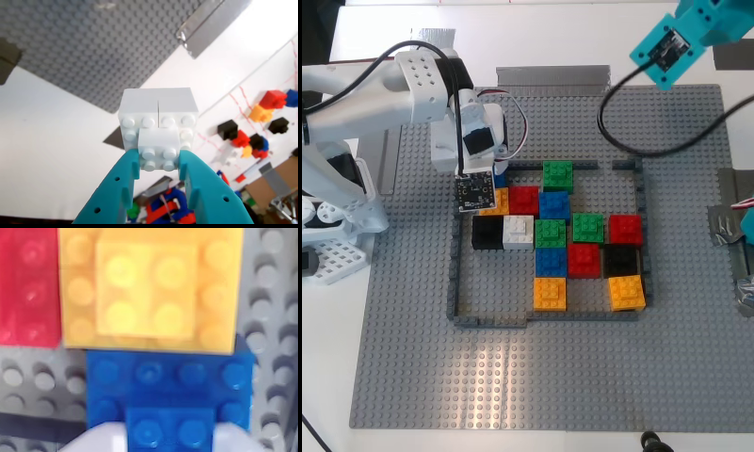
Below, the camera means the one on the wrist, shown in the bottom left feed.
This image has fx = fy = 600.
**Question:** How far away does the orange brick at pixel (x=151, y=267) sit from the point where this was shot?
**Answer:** 9.7cm

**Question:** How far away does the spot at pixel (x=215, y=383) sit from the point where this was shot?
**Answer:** 12.0cm

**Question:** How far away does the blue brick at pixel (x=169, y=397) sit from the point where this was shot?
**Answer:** 11.8cm

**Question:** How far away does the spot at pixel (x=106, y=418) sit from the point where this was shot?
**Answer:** 12.3cm

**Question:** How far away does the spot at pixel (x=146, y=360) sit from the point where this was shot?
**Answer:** 11.8cm

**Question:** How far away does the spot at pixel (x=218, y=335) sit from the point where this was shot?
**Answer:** 11.2cm

